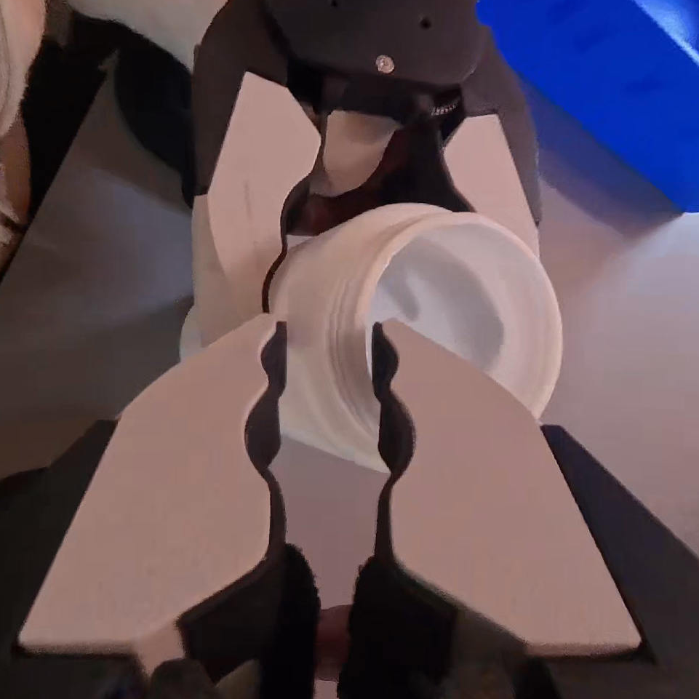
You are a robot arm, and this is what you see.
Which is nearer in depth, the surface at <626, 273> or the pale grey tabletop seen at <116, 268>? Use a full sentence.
Weighing the surface at <626, 273> against the pale grey tabletop seen at <116, 268> for camera distance, the nearer is the pale grey tabletop seen at <116, 268>.
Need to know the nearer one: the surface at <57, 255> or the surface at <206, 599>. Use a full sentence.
From the camera's viewpoint, the closer of the surface at <57, 255> and the surface at <206, 599> is the surface at <206, 599>.
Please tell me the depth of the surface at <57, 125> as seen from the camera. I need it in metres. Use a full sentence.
The camera sees the surface at <57, 125> at a depth of 0.289 m.
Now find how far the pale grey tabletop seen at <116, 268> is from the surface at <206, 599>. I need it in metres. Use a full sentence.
The vector from the surface at <206, 599> to the pale grey tabletop seen at <116, 268> has a length of 0.257 m.
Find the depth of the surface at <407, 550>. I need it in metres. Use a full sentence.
From where the picture was taken, the surface at <407, 550> is about 0.073 m away.
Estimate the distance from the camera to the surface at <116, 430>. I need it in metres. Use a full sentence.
From the lens, the surface at <116, 430> is about 0.091 m away.
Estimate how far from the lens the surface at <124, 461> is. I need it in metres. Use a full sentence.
From where the picture was taken, the surface at <124, 461> is about 0.085 m away.
